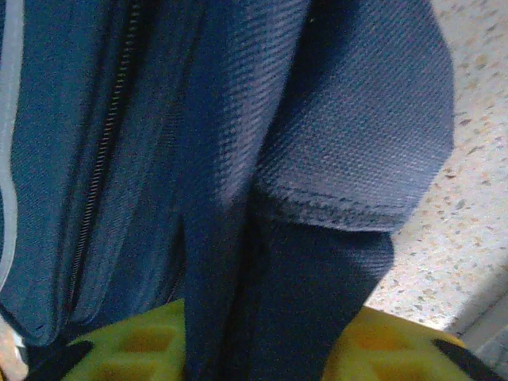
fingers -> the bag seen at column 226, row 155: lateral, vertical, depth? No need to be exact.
Move the gripper 0 in left, 2 in up and 0 in back.
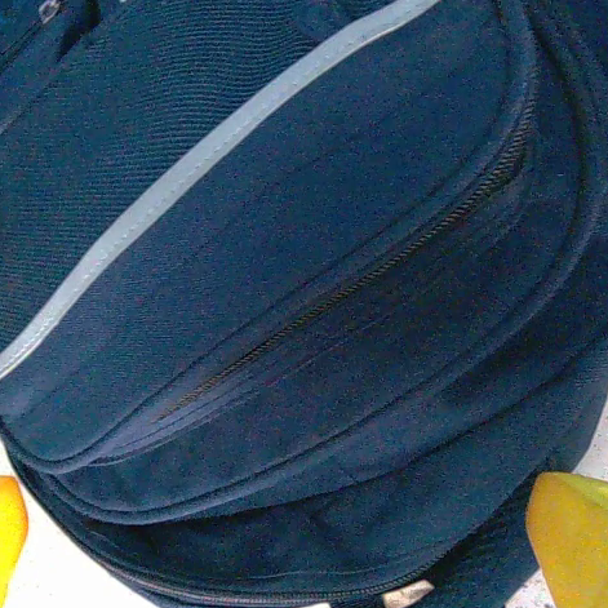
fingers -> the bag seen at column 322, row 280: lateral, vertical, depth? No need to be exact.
Move the gripper 1 in right, 1 in up and 3 in forward.
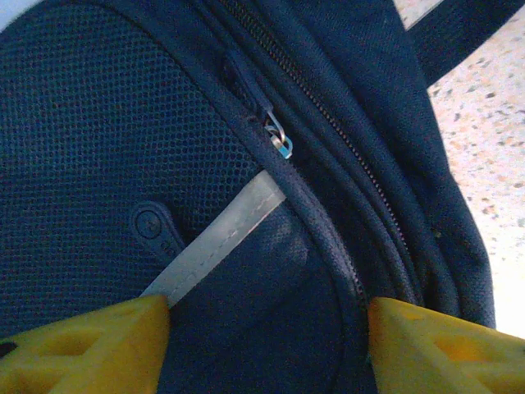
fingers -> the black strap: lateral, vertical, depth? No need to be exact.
Move the gripper 3 in right, 3 in up and 3 in forward.
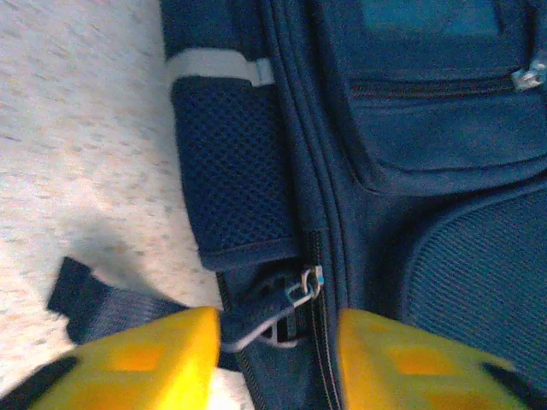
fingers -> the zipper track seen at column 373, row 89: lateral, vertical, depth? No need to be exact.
Move the gripper 2 in right, 2 in up and 4 in forward.
